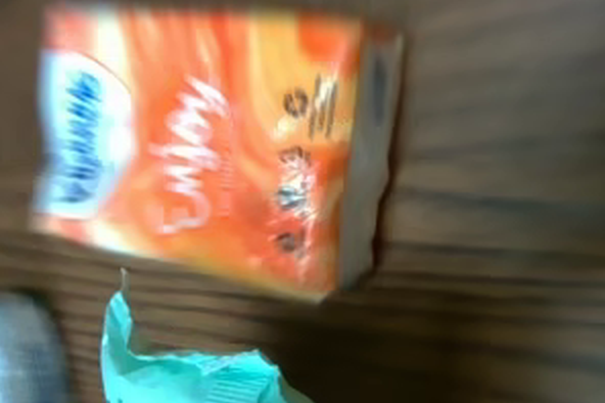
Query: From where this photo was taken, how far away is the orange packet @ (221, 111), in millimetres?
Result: 125
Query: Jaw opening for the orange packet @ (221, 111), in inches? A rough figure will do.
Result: 2
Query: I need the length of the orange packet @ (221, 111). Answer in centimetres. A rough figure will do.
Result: 8
